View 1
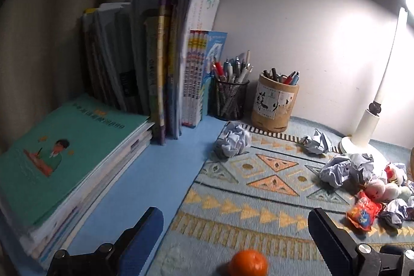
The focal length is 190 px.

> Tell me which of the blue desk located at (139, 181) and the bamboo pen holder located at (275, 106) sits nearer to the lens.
The blue desk
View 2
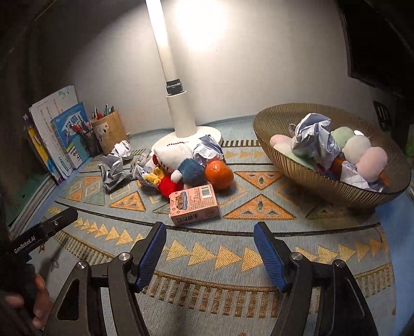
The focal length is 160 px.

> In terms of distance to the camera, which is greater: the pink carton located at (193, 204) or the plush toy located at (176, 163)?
The plush toy
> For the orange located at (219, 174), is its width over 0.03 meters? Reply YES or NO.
YES
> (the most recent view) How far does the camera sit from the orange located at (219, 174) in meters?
Around 0.200 meters
